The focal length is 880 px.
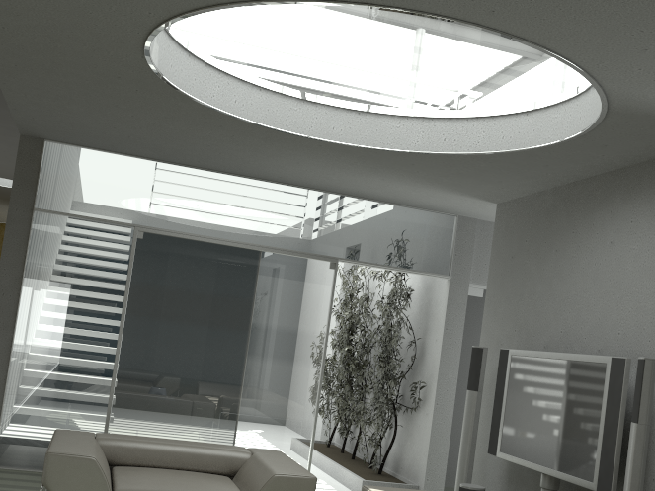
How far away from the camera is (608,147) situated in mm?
5217

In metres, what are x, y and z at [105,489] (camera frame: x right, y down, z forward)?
(-1.18, 1.29, 4.60)

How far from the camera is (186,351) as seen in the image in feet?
24.4

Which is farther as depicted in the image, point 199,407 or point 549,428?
point 199,407

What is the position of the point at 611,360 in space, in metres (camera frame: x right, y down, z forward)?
(1.63, 0.66, 4.97)

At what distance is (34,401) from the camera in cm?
714

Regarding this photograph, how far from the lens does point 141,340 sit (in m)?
7.36

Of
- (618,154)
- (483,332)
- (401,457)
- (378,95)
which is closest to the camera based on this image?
(618,154)

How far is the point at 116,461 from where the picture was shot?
17.5 ft

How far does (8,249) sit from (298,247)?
95.2 inches

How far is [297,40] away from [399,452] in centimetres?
498

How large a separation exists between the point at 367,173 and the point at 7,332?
3.18 m

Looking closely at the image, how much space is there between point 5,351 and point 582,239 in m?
4.59

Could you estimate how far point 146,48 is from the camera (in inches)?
180

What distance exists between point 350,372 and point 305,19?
531 centimetres

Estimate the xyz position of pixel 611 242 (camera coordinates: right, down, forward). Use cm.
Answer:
(182, -2, 561)

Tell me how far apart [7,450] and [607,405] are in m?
4.75

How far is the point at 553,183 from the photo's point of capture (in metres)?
6.35

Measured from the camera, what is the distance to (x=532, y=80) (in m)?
5.06

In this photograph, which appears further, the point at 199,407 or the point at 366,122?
the point at 199,407

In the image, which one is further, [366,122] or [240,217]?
[240,217]

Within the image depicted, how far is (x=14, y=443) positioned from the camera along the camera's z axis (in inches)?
279

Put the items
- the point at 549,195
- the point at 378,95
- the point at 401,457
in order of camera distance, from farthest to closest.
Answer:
the point at 401,457 → the point at 549,195 → the point at 378,95
